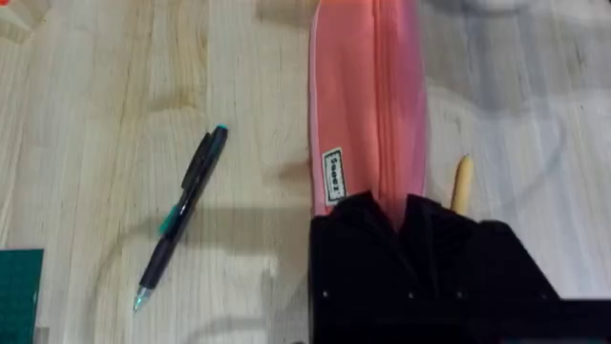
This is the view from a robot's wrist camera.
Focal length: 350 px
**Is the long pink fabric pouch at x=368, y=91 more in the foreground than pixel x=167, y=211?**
yes

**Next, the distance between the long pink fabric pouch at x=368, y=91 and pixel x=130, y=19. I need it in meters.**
approximately 0.221 meters

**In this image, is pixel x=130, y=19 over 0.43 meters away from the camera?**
no

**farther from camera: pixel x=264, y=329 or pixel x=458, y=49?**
pixel x=458, y=49

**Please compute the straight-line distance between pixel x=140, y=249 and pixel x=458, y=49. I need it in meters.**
approximately 0.314 meters

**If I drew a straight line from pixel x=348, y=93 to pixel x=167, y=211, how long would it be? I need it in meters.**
approximately 0.159 meters

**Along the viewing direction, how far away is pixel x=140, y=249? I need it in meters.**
approximately 0.254 meters

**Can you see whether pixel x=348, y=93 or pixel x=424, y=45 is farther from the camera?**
pixel x=424, y=45

